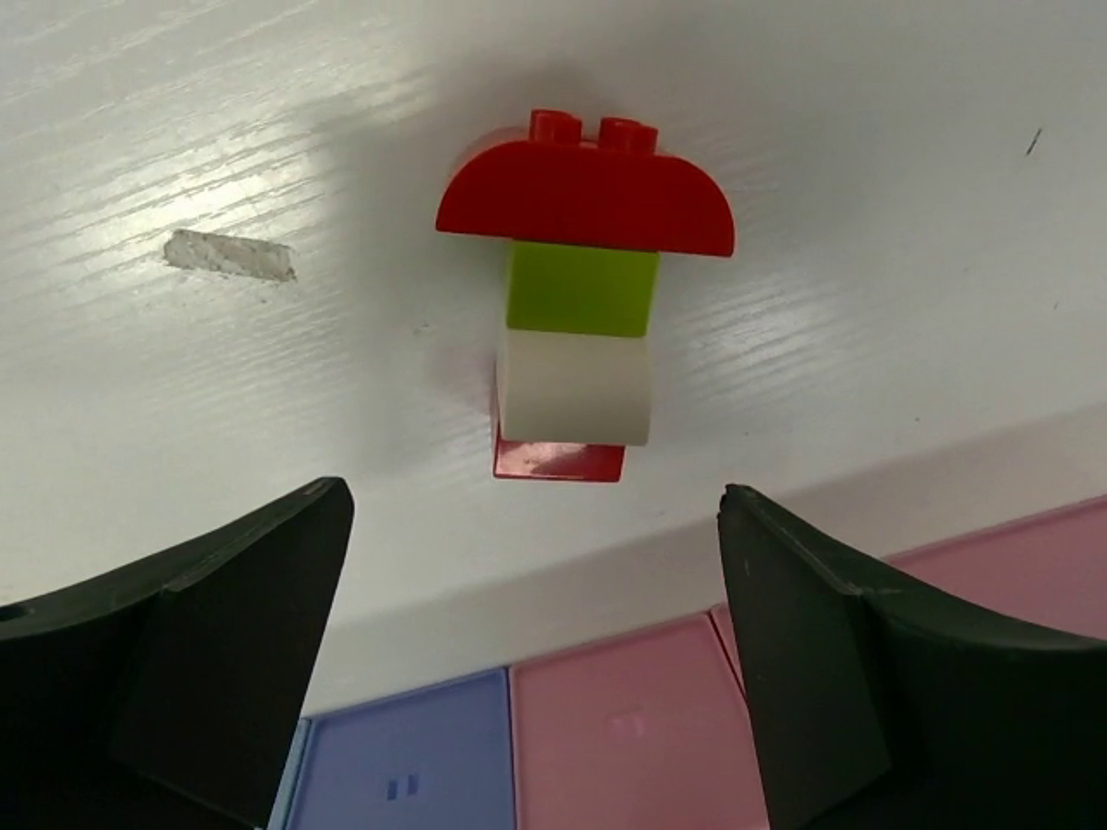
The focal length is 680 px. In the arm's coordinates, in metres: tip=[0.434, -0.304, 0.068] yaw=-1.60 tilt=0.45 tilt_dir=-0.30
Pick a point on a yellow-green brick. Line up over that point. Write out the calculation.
Yellow-green brick: at (571, 289)
Spot straight below the gripper: (520, 462)
Offset right in the picture ~ 0.012 m
Offset up in the picture ~ 0.042 m
Picture right, in the arm's axes = (cos(yaw), sin(yaw)) = (cos(-1.60), sin(-1.60)) = (-0.029, -1.000)
Picture up, in the arm's axes = (-sin(yaw), cos(yaw)) = (1.000, -0.029)
Move = offset right * picture right + offset up * picture up = 0.012 * (-0.029, -1.000) + 0.042 * (1.000, -0.029) = (0.042, -0.013) m
New position = tip + move = (0.434, -0.304) + (0.042, -0.013) = (0.476, -0.317) m
Length of the move = sqrt(0.042**2 + (-0.013)**2) = 0.044 m
Lined up already (within 0.02 m)? 0.044 >= 0.02, so no
